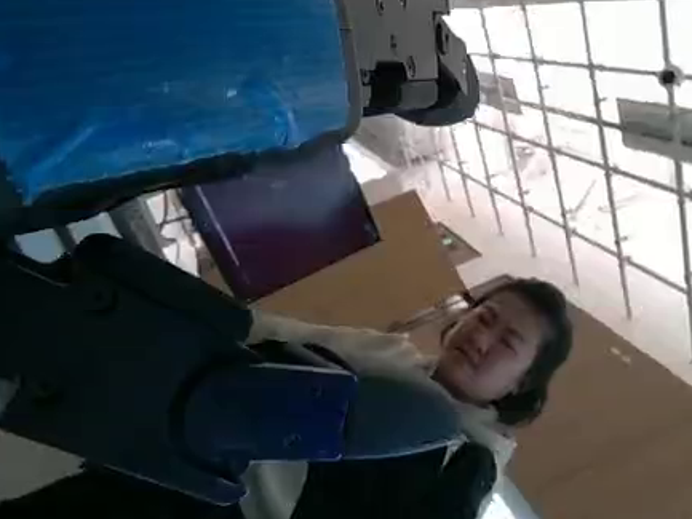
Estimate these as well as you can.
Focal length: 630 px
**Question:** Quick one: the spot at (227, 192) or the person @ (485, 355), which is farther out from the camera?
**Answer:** The more distant is the spot at (227, 192).

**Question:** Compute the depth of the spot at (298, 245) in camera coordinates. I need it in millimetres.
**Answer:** It's 1365 millimetres away.

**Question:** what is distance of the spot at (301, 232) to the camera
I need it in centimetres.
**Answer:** Looks like 135.4 centimetres.

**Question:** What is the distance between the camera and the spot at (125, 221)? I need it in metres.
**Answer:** Looks like 1.203 metres.

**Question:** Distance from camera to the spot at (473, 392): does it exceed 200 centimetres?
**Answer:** no

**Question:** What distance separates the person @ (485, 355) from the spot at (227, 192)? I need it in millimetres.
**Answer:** ~606 millimetres

